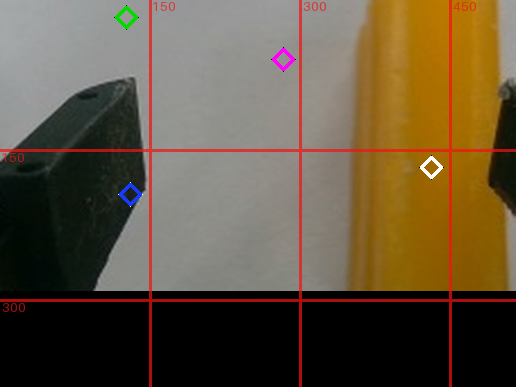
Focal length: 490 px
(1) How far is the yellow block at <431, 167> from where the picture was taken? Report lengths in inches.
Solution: ~4.4 inches
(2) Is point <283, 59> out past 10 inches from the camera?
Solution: no
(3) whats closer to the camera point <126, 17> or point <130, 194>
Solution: point <130, 194>
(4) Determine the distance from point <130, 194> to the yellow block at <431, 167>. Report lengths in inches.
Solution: ~2.6 inches
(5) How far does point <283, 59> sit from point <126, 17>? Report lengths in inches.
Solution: ~2.6 inches
